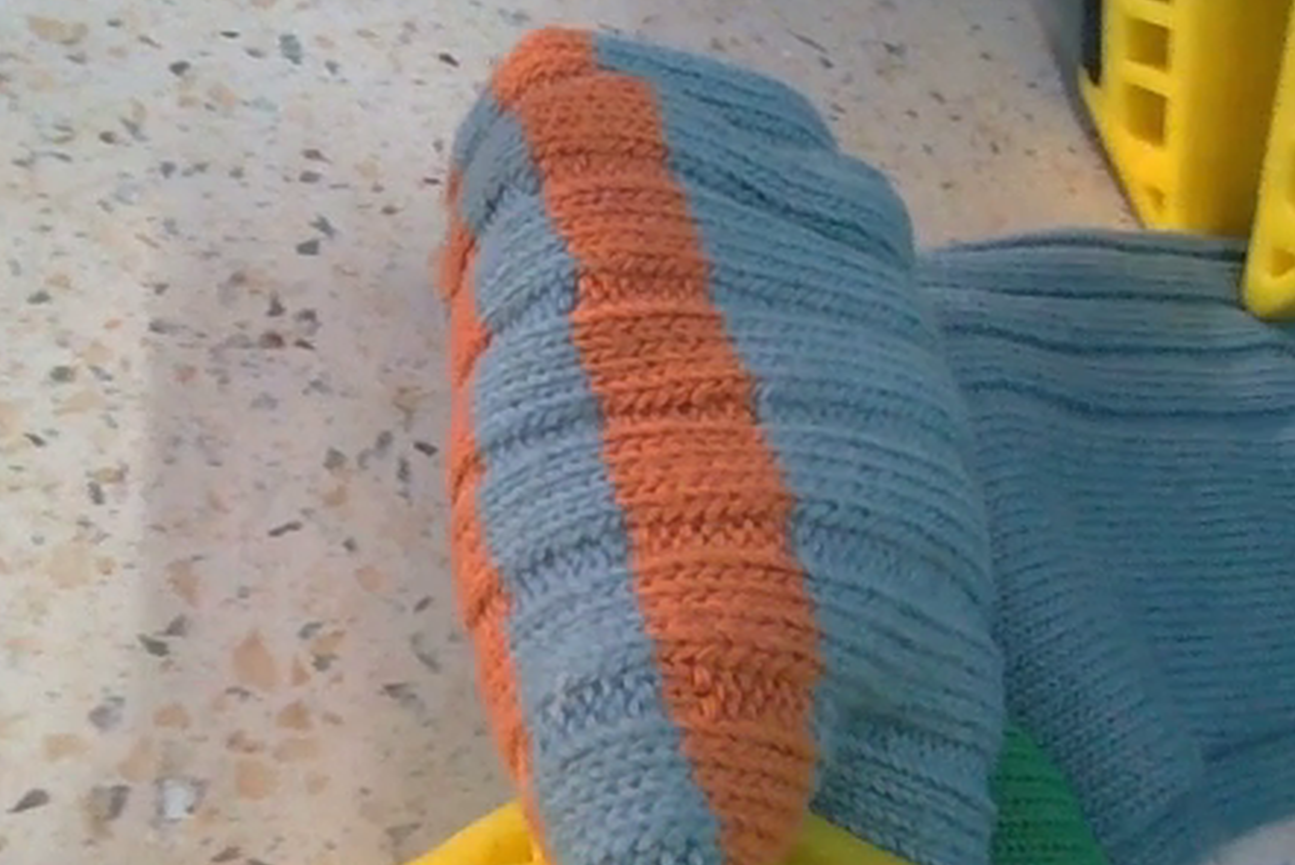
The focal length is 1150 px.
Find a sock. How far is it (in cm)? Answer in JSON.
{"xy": [719, 543], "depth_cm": 7.7}
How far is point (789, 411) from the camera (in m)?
0.083
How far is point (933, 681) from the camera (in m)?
0.083
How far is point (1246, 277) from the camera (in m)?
0.174
